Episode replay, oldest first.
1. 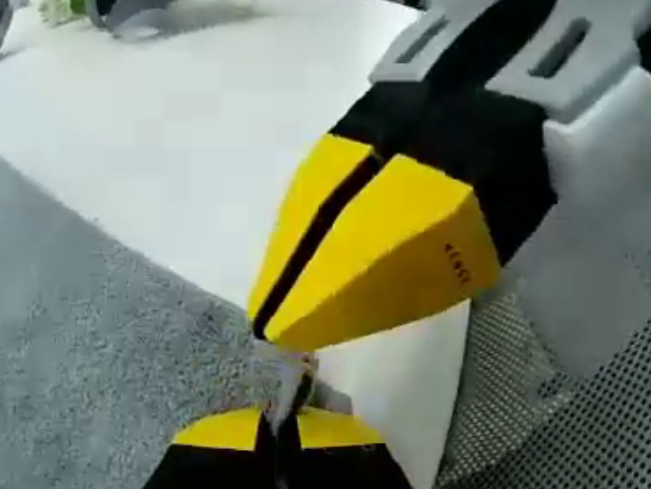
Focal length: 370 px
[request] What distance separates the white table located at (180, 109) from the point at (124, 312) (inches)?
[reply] 8.2
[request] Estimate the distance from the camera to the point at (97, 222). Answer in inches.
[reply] 6.9
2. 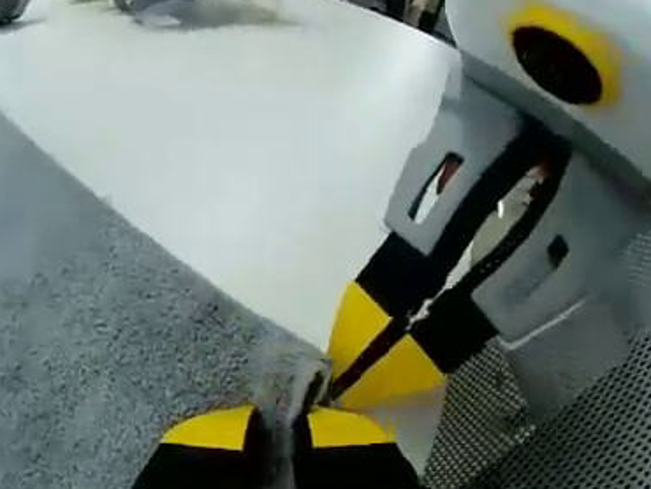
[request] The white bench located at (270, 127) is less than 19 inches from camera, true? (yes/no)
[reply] yes
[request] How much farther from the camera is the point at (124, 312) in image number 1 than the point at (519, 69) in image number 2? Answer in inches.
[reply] 2.1
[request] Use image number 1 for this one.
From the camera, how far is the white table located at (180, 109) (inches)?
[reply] 11.0
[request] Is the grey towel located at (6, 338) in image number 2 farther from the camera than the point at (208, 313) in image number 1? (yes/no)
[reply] no
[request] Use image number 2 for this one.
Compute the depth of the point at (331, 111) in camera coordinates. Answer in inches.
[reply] 13.8
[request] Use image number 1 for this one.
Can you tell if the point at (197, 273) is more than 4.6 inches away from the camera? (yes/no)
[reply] yes
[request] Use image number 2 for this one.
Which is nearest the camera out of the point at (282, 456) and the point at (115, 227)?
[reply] point at (282, 456)
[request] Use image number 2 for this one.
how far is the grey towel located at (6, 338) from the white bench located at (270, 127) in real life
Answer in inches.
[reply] 9.5
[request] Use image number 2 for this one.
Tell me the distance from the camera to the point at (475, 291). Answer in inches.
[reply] 4.4
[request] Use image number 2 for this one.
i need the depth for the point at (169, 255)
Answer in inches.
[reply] 5.8
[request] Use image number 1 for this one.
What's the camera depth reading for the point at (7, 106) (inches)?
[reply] 9.6
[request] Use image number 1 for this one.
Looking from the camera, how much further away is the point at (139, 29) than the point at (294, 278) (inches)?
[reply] 13.5
